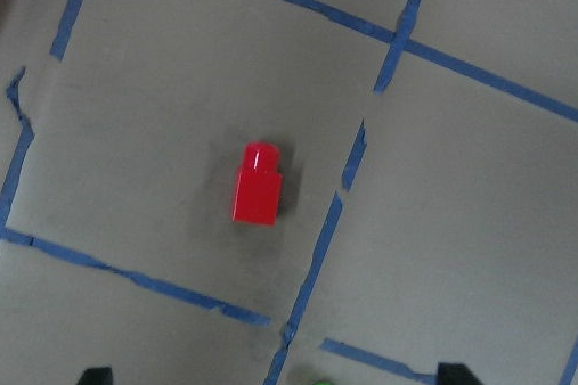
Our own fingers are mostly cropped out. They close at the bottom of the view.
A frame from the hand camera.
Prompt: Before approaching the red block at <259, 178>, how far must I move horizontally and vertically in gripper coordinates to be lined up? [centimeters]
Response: right: 0.6cm / up: 4.4cm

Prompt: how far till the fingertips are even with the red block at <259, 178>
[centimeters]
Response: about 22.0cm

